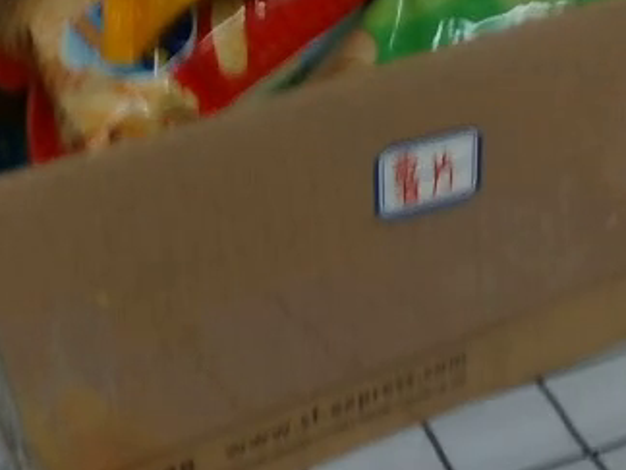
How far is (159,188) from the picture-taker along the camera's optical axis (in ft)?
1.120

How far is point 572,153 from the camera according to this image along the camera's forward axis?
1.292ft

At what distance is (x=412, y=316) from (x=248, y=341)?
6.1 cm

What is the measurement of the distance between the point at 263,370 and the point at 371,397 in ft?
0.159

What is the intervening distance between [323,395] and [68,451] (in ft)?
0.298

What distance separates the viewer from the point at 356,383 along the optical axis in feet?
1.388

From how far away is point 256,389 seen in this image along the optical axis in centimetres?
40.6

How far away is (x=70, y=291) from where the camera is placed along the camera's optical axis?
35.6cm

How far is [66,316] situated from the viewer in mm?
360

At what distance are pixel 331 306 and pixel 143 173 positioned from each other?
0.093 m

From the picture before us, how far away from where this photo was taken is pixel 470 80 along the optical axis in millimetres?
359

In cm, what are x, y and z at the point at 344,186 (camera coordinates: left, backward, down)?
(-1.0, -36.7, -1.5)

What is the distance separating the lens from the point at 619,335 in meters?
0.453

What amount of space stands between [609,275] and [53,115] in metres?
0.210

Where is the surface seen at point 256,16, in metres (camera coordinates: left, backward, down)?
(0.019, -0.387, -0.073)

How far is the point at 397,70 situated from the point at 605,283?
0.452ft

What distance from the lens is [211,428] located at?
405 millimetres

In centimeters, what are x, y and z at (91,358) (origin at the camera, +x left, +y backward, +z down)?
(7.0, -37.3, 3.9)
